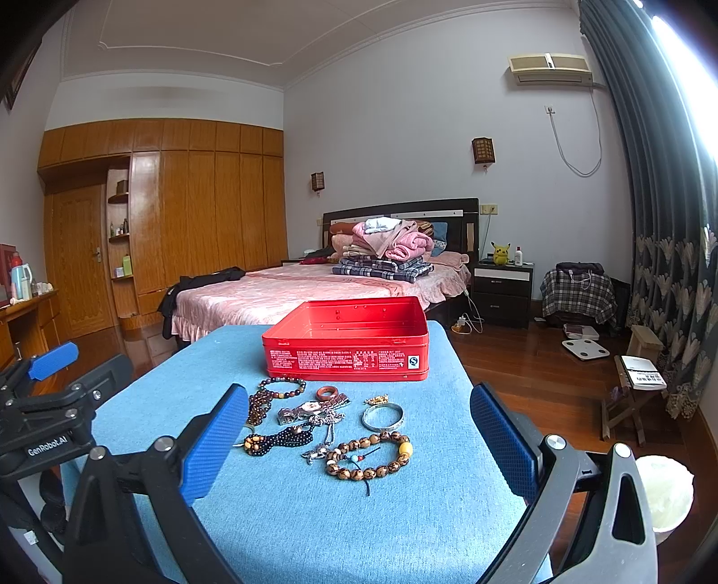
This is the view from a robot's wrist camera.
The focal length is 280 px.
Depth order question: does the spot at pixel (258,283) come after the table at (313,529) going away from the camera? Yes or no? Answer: Yes
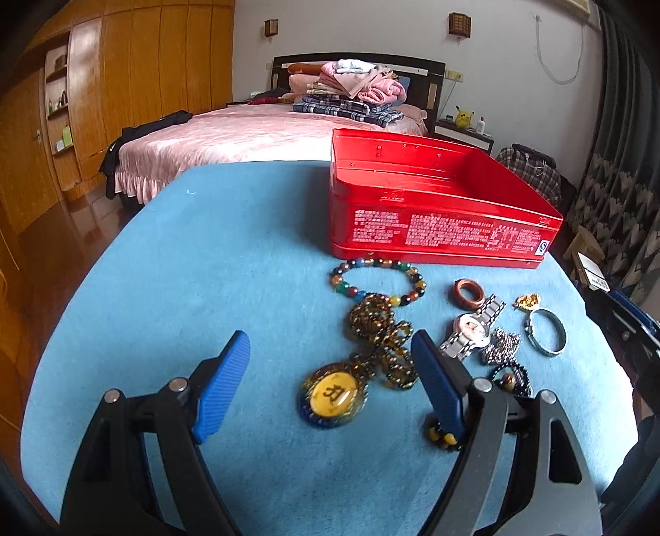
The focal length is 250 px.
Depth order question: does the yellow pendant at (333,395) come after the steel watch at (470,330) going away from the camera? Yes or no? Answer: No
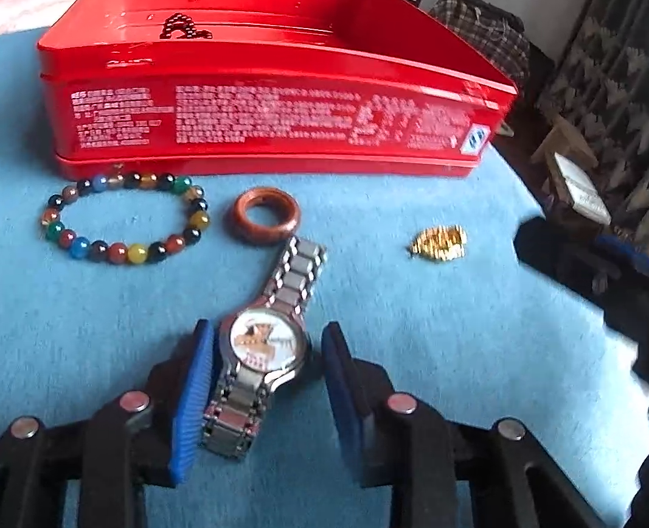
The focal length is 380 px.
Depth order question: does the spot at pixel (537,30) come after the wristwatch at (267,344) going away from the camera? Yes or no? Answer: Yes
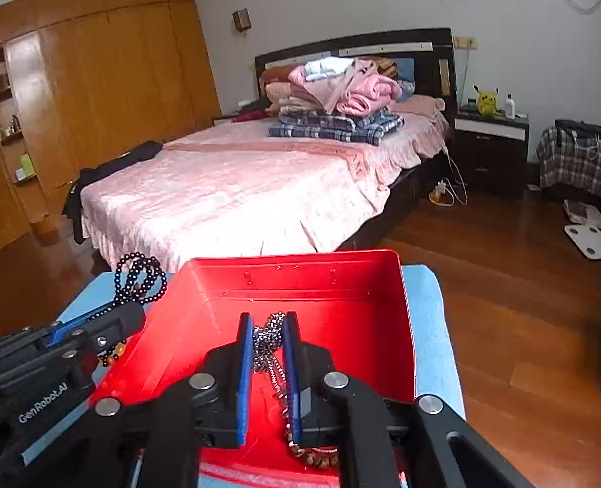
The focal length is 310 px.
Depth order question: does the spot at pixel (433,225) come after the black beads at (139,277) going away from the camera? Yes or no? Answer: Yes
